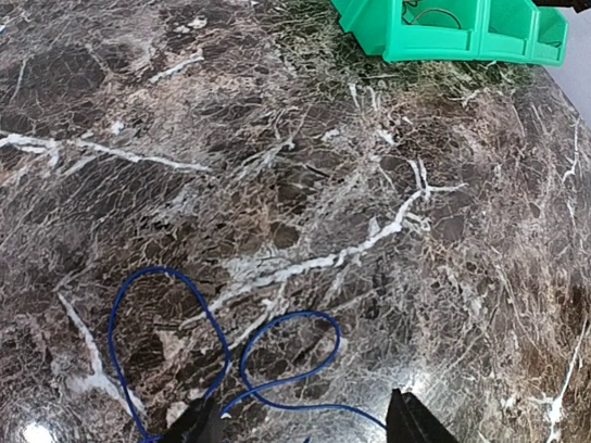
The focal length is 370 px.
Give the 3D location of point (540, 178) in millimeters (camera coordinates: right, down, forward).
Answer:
(249, -43, 321)

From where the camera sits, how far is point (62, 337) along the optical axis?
0.492ft

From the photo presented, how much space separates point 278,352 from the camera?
184 mm

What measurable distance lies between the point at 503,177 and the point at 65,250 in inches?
13.16

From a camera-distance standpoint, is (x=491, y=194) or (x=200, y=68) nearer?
(x=200, y=68)

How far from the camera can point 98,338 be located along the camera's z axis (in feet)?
0.51

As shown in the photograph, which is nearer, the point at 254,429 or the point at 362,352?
the point at 254,429

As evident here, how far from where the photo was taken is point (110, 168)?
0.19 m

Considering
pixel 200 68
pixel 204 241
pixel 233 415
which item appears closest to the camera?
pixel 233 415

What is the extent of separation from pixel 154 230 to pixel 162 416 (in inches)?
3.69

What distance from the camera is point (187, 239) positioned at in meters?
0.19

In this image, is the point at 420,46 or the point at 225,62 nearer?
the point at 225,62

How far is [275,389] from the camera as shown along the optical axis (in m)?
0.18

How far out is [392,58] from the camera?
25.9cm

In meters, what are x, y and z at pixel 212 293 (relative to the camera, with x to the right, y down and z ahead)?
(-0.042, 0.037, 0.183)

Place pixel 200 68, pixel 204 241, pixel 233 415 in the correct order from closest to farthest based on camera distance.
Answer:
pixel 233 415
pixel 204 241
pixel 200 68

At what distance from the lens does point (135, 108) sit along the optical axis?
204mm

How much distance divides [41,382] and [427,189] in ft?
0.87

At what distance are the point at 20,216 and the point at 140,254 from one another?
72 mm

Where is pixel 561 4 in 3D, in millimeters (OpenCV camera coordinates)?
(329, -267, 324)

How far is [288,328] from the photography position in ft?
0.62

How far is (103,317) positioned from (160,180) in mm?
79
